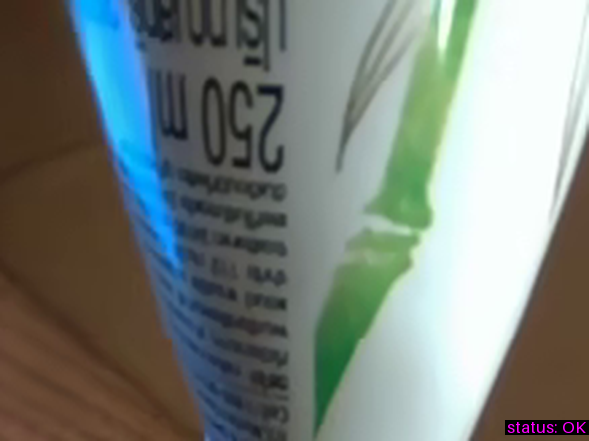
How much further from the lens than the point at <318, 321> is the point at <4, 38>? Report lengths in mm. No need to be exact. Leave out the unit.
169

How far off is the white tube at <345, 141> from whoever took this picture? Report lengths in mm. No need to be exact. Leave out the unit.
54

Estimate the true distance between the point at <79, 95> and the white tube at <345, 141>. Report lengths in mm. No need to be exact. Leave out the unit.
196

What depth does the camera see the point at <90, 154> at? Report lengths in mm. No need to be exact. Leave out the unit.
254

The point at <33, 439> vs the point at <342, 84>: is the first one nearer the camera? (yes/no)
No.

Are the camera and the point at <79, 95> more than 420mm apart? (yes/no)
No.

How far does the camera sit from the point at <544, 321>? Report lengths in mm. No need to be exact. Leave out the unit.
280

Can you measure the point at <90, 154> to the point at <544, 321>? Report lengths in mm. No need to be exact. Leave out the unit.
151

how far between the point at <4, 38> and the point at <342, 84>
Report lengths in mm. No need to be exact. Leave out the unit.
195

